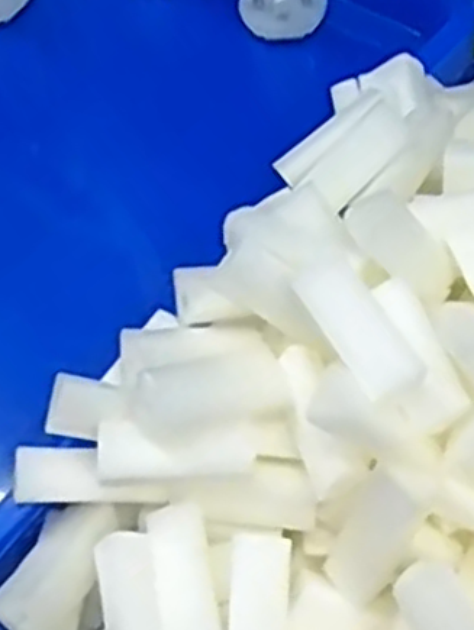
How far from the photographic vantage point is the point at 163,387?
10.06 inches

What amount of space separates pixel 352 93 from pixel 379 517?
158 millimetres

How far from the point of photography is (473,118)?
1.099 feet

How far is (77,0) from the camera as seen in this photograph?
18.65 inches

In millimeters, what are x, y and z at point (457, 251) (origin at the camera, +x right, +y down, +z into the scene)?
(71, -21, 293)

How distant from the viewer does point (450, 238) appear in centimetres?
29.4

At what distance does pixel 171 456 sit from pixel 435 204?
0.118 metres

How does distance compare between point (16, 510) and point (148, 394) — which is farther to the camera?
point (16, 510)

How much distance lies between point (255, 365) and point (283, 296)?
23 millimetres

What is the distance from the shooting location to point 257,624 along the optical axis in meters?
0.254

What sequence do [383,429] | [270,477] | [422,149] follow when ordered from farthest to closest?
1. [422,149]
2. [270,477]
3. [383,429]

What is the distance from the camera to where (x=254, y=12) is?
0.418 meters

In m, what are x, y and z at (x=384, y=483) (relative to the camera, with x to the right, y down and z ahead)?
(0.042, 0.048, 0.258)

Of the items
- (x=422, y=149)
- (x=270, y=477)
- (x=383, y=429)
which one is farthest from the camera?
(x=422, y=149)

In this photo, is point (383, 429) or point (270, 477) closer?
point (383, 429)

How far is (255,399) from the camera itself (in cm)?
27.3

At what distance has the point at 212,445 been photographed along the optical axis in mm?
266

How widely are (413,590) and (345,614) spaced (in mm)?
28

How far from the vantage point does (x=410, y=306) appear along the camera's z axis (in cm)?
27.0

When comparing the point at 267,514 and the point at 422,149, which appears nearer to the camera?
the point at 267,514

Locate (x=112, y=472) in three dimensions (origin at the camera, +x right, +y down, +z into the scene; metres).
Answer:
(-0.035, 0.044, 0.258)

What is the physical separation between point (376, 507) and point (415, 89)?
0.530 ft
